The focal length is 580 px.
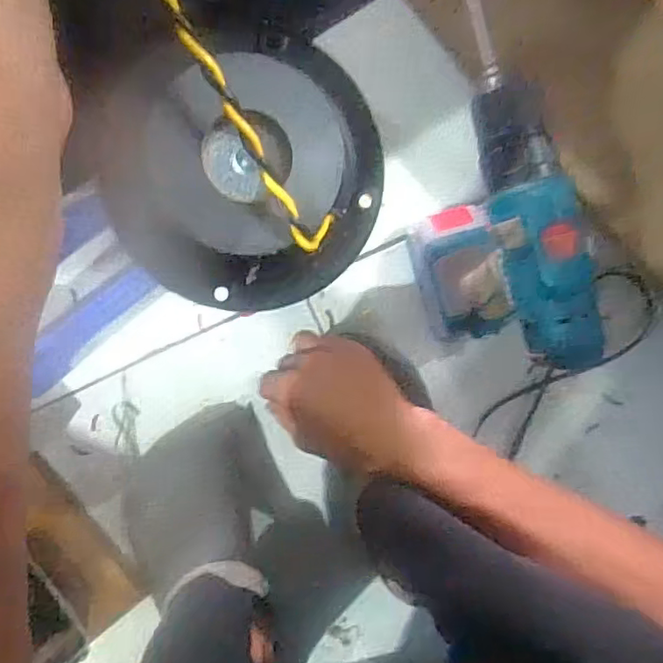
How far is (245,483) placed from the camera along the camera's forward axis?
1.738ft

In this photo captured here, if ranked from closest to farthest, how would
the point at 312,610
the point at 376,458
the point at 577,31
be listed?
the point at 376,458 → the point at 577,31 → the point at 312,610

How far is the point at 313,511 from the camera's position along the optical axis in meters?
0.54

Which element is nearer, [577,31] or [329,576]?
[577,31]

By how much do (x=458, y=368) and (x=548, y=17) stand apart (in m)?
0.31

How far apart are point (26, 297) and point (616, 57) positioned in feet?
1.70

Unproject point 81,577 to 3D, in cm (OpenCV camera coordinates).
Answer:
(-21.1, 20.8, 50.4)

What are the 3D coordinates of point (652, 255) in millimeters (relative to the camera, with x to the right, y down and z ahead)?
(284, -68, 508)

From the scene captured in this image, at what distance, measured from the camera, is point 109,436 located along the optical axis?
516mm

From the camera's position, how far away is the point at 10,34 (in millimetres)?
82

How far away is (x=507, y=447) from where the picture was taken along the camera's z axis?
0.54 metres

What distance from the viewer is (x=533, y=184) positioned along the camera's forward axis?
1.093 ft

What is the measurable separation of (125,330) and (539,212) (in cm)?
36.4

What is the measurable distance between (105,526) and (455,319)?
354mm

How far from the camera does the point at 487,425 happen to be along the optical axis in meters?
0.54

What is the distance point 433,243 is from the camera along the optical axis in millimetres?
495

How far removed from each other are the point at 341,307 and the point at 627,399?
279mm

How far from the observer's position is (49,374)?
19.98 inches

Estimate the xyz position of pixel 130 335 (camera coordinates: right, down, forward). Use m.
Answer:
(-0.179, 0.003, 0.524)

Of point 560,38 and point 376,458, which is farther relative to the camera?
point 560,38

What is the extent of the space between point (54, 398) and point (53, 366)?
27mm

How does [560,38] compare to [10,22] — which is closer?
[10,22]

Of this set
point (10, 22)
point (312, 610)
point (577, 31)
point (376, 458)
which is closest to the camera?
point (10, 22)
